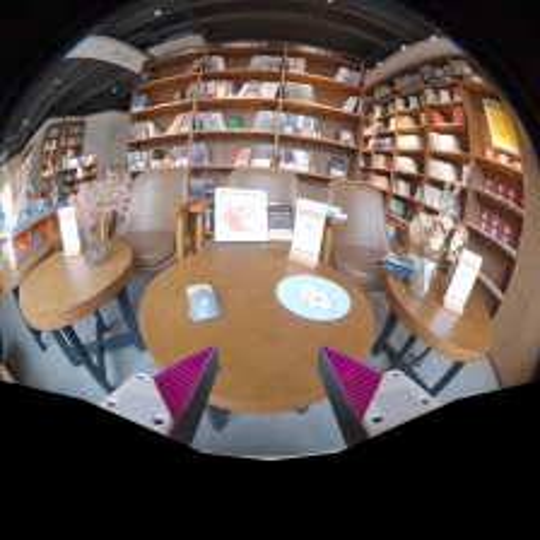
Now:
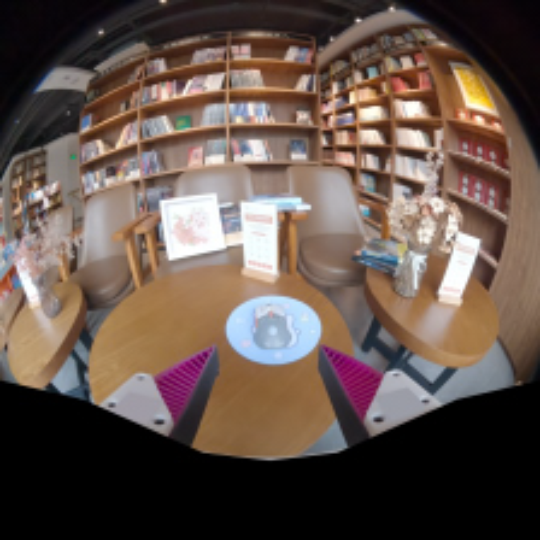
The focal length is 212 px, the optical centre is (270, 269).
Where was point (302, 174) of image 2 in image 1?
[341, 189]
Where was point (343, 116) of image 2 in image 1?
[382, 141]
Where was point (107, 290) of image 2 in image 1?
[150, 256]
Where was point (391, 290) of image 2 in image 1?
[406, 291]
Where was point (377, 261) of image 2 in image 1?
[397, 268]
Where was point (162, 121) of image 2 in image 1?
[216, 117]
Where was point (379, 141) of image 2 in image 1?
[412, 169]
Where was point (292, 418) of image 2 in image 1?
hidden
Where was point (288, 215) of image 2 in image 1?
[328, 220]
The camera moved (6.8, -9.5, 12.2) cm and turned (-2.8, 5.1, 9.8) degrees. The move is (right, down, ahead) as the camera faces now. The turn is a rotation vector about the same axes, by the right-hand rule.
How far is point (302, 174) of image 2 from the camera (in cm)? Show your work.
In image 1: (341, 189)
Lens distortion: too large to triangulate
Estimated depth ≈ 113.6 cm
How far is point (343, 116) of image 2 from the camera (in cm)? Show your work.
In image 1: (382, 141)
Lens distortion: too large to triangulate
Estimated depth ≈ 264.5 cm
